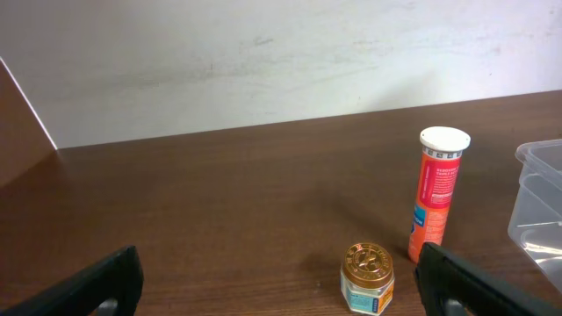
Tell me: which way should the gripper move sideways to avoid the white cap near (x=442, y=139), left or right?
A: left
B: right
A
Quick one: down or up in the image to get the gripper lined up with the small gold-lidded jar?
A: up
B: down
B
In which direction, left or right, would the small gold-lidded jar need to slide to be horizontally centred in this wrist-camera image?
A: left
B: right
A
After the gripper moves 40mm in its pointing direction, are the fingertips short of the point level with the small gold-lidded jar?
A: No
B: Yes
B
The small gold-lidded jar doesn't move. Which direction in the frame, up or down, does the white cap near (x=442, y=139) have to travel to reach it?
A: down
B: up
A
